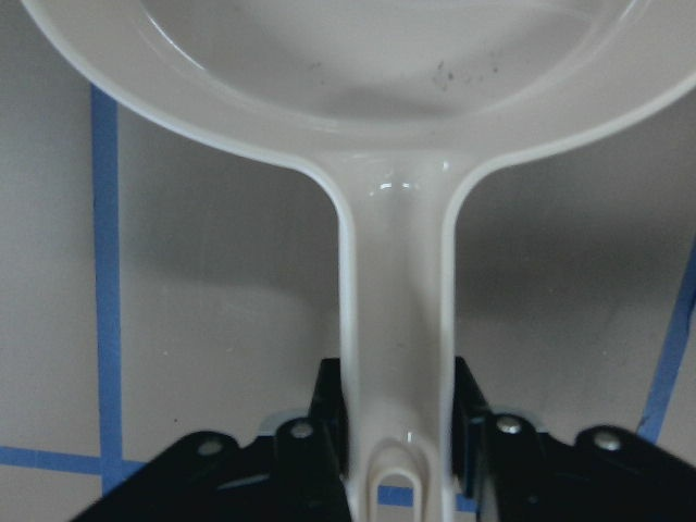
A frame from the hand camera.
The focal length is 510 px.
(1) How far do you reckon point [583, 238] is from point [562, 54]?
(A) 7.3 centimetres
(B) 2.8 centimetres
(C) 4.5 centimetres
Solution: A
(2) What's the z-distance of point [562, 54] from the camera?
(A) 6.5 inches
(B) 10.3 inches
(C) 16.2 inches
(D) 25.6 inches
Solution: A
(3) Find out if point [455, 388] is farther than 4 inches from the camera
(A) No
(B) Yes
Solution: B
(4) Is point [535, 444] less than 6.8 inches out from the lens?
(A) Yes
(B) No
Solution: A
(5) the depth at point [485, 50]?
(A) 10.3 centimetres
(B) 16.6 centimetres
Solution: B
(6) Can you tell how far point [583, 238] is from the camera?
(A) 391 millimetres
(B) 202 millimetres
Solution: B
